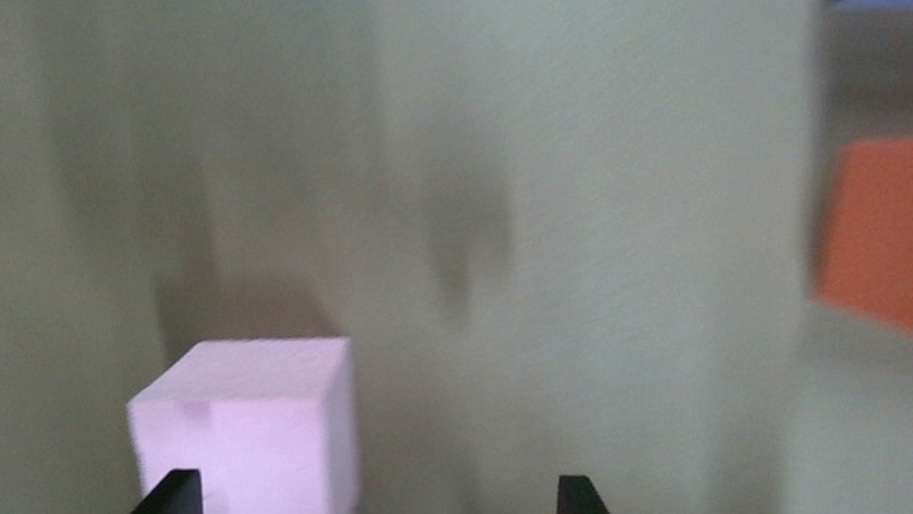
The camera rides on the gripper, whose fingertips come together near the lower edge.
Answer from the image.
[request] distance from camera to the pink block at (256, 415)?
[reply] 177 mm
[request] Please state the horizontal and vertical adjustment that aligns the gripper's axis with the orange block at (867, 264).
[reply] 163 mm right, 63 mm up
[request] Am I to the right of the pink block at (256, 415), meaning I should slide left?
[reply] yes
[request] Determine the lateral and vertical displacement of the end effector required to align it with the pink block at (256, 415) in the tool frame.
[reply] 37 mm left, 21 mm up
